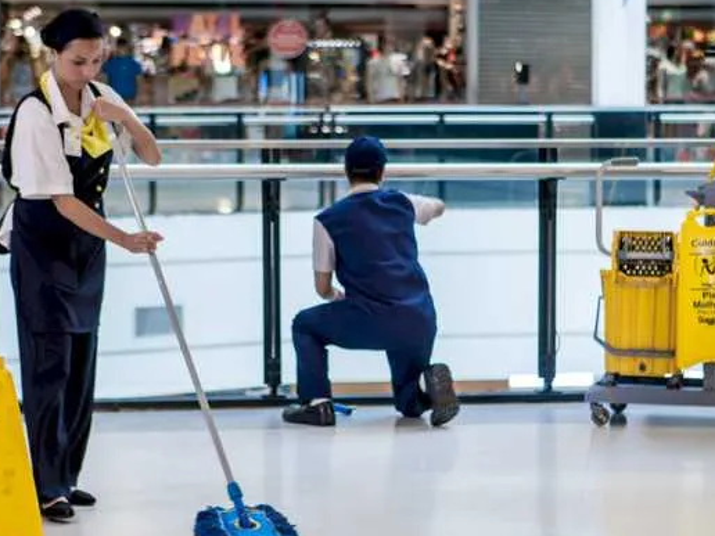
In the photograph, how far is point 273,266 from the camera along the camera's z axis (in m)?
8.72

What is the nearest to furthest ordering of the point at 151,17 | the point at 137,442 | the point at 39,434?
the point at 39,434, the point at 137,442, the point at 151,17

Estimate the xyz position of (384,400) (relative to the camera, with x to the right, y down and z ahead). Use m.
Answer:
(0.11, 0.53, 8.48)

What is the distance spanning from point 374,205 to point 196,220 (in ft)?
7.45

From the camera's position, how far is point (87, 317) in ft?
20.0

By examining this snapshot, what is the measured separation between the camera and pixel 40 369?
6021 millimetres

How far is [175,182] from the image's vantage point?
1012cm

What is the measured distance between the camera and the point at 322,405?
25.9 feet

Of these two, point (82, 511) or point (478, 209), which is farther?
point (478, 209)

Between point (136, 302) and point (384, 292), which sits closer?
point (384, 292)

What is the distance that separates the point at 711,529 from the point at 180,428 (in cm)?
254

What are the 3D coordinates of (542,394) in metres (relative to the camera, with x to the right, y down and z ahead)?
(0.75, 0.51, 8.57)

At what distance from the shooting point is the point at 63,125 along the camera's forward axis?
5.92 meters

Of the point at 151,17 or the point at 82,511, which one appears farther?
the point at 151,17

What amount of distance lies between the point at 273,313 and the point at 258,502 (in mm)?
2354

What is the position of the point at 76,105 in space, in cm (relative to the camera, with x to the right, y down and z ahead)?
(-79, -46, 598)

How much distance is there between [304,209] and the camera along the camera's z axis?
9188 millimetres

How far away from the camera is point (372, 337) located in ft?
25.8

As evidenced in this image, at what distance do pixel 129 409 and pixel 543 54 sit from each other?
739 inches

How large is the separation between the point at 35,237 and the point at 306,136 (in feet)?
41.3

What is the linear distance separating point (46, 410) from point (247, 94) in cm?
2042

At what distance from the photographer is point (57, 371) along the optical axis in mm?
6036

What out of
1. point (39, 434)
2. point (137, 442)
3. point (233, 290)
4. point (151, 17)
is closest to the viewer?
point (39, 434)
